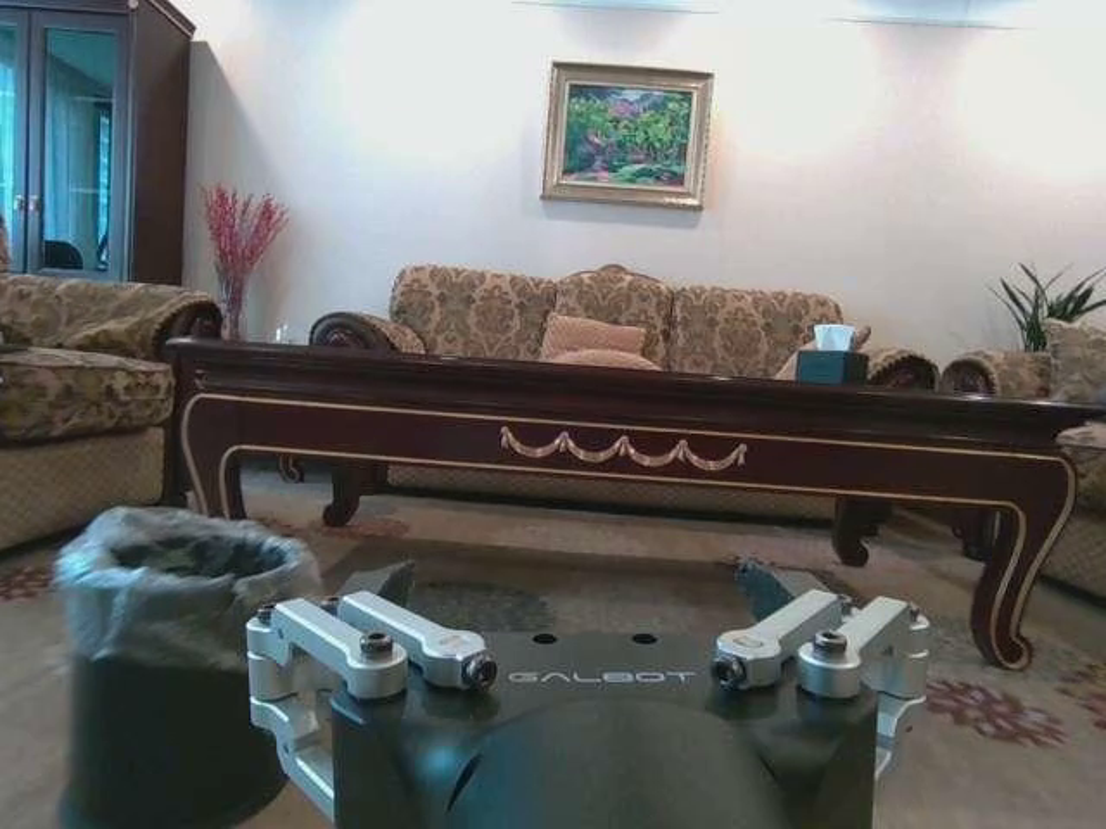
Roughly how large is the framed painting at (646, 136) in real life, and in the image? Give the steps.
True size ≈ 77.9 cm
Edges: (548, 129), (707, 141)
Apparent size = √((707 − 548)² + (141 − 129)²) = 159 px
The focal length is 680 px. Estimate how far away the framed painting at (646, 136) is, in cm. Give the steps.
Depth = focal length × true size / apparent size = 680 × 77.9 / 159 = 333.2 cm
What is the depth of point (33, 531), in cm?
148.6
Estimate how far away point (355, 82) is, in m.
3.363
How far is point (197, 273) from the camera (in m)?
3.441
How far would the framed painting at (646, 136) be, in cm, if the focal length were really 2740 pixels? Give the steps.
Depth = focal length × true size / apparent size = 2740 × 77.9 / 159 = 1342.4 cm
